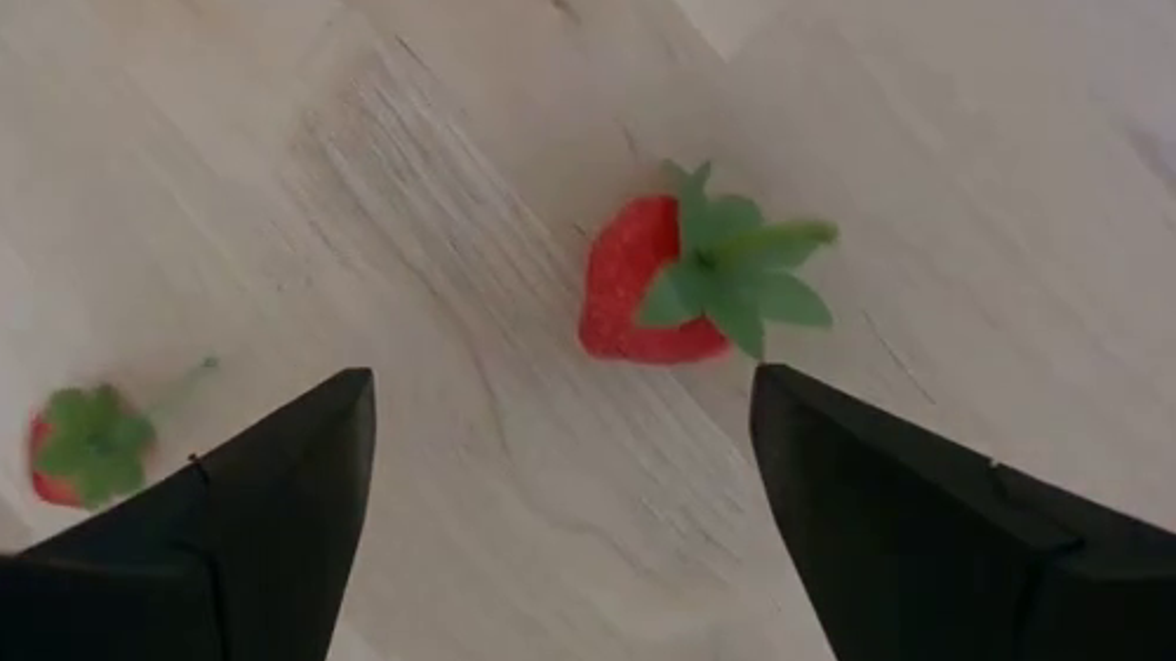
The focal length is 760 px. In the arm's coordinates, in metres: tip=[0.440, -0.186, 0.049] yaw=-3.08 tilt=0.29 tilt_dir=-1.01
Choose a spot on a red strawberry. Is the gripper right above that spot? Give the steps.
Red strawberry: at (636, 285)
Spot straight below the gripper: (572, 331)
Gap right in the image ≈ 0.012 m
Gap up in the image ≈ 0.012 m
Image right, in the arm's axes = (cos(yaw), sin(yaw)) = (cos(-3.08), sin(-3.08)) = (-0.998, -0.062)
Image up, in the arm's axes = (-sin(yaw), cos(yaw)) = (0.062, -0.998)
Move = gap right × image right + gap up × image up = 0.012 × (-0.998, -0.062) + 0.012 × (0.062, -0.998) = (-0.011, -0.013) m
Goal = tip + move = (0.440, -0.186) + (-0.011, -0.013) = (0.429, -0.199) m
Distance to move = √((-0.011)² + (-0.013)²) = 0.017 m
Lined up (within 0.02 m)? 0.017 < 0.02, so yes
